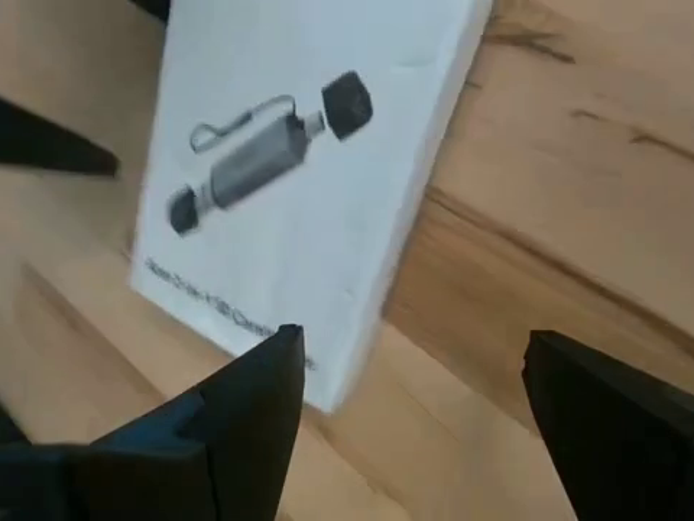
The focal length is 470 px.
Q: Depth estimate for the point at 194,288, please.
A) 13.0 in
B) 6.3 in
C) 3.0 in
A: B
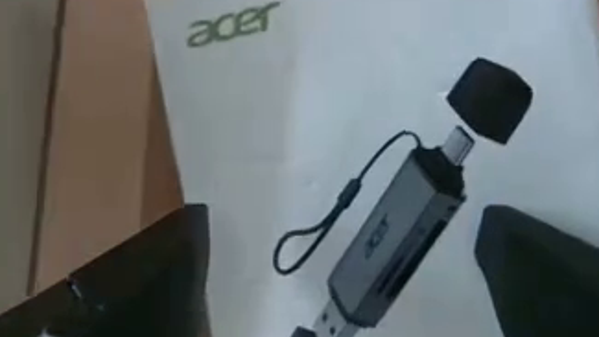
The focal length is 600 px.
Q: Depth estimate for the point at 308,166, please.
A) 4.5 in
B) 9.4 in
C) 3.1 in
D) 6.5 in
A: A
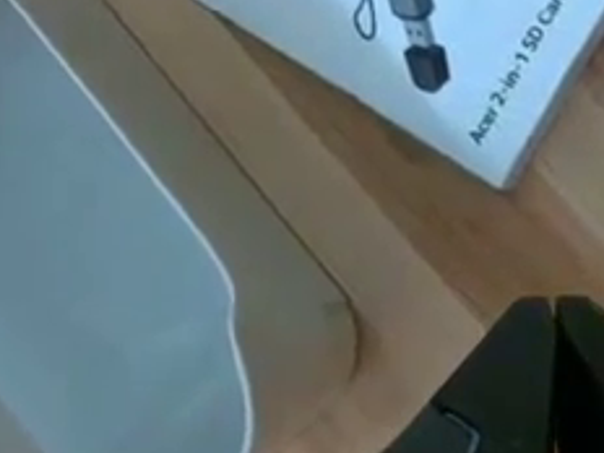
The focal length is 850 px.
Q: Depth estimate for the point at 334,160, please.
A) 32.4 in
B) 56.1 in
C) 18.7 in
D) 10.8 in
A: D
